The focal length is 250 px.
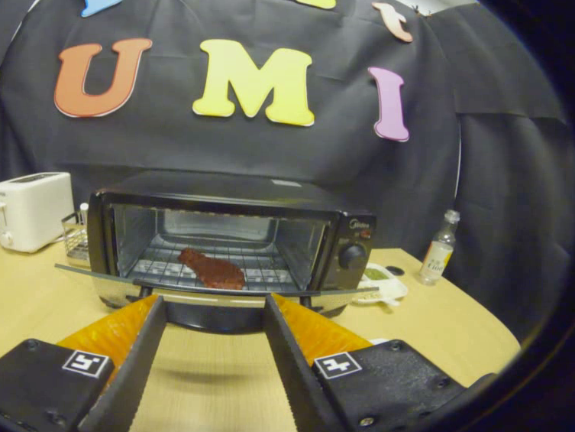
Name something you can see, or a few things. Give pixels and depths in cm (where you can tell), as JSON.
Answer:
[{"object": "pale dish", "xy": [384, 283], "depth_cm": 47.3}, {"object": "small bottle", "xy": [438, 248]}, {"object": "black toaster oven", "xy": [227, 229], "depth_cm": 47.8}, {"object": "white toaster", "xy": [30, 210], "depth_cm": 28.2}, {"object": "small wire rack", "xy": [75, 237]}]

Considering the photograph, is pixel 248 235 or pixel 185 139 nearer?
pixel 248 235

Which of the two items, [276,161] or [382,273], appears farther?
[276,161]

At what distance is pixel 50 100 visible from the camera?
39.2cm

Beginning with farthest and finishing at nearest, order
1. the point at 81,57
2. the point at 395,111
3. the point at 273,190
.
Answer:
the point at 395,111 > the point at 81,57 > the point at 273,190

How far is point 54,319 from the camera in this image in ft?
0.607

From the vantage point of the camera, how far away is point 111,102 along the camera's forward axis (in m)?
0.482

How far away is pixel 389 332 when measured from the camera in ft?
1.108

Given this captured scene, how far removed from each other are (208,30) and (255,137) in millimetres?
442

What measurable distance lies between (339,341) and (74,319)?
33.5 cm

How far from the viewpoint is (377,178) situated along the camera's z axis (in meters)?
0.780

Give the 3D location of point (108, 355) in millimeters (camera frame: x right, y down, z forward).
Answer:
(-63, 67, 62)

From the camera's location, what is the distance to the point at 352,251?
28.8 cm

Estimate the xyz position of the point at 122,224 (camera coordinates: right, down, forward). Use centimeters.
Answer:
(-19.7, 1.4, 25.0)

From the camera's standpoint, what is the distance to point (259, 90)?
620 mm

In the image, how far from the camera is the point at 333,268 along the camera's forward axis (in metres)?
0.297

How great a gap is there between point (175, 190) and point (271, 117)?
0.487m

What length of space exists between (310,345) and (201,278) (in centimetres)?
27.6
